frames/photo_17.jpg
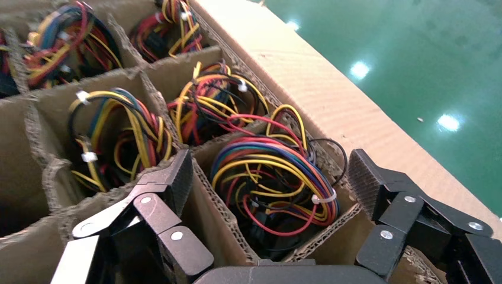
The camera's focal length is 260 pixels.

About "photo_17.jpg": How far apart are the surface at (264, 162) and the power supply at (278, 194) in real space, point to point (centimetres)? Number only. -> 2.6
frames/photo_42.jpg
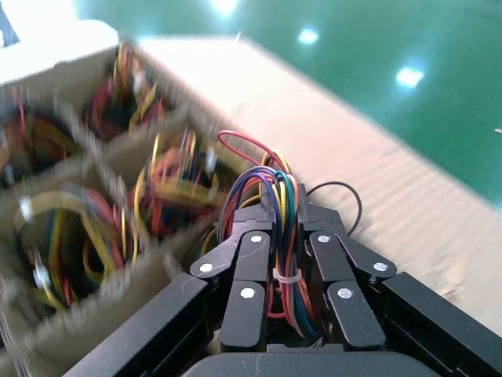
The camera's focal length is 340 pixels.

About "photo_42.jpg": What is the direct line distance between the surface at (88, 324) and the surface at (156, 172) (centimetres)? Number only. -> 8.7
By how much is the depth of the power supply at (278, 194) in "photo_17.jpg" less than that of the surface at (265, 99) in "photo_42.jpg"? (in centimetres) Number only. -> 11.2
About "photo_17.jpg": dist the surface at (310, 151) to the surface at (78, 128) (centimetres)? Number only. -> 17.1
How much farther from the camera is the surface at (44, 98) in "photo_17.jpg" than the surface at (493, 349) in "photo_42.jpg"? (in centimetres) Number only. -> 10.3
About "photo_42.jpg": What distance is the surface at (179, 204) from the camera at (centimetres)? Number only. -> 20.0
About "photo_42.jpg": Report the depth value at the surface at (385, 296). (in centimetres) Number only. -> 9.5
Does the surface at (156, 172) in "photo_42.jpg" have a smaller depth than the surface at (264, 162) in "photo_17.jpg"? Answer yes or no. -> No
